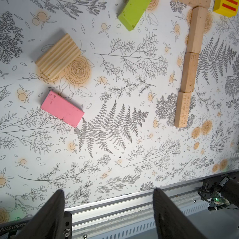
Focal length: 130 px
1. Does the TCP fall short of the pink block at (62, 109) after 300 millimetres along its heading?
no
2. side-to-side offset of the pink block at (62, 109) from fingertips
Give it in millimeters. Roughly is fine. Spell it out.
left by sixty-eight millimetres
